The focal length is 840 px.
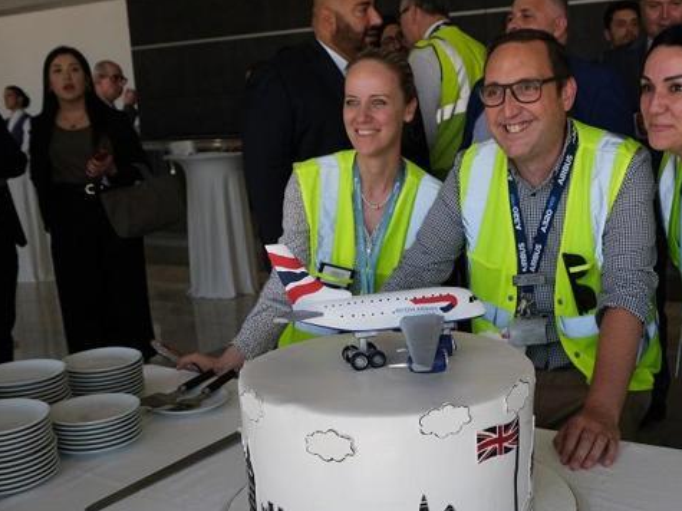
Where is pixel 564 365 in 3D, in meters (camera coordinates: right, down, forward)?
(0.50, 0.24, 1.82)

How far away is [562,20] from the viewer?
10.3 ft

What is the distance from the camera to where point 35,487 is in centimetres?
130

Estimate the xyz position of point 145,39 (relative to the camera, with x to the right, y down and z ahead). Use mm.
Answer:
(-2976, -3308, 13313)

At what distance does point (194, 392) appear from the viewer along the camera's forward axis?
5.33ft

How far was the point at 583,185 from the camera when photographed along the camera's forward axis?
1.73 meters

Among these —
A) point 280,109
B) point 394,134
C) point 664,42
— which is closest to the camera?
point 664,42

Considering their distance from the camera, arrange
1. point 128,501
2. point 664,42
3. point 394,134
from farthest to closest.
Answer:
1. point 394,134
2. point 664,42
3. point 128,501

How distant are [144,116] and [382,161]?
1205 centimetres

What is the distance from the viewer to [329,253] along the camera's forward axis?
198 cm

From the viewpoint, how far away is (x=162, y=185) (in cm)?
403

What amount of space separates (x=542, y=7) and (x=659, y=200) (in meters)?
1.47

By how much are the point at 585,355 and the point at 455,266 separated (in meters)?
0.48

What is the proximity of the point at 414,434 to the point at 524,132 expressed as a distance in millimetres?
1022

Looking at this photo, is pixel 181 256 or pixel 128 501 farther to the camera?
pixel 181 256

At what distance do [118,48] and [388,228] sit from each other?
12857mm

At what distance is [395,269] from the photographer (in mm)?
1934

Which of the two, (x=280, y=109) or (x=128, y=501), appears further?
(x=280, y=109)

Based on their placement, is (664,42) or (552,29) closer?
(664,42)

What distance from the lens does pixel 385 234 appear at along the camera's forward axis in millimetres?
1957

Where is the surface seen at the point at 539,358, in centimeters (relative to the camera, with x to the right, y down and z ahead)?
(44, 23, 183)

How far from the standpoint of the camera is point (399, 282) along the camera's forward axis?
6.22 feet

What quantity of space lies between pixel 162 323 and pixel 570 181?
4109 millimetres
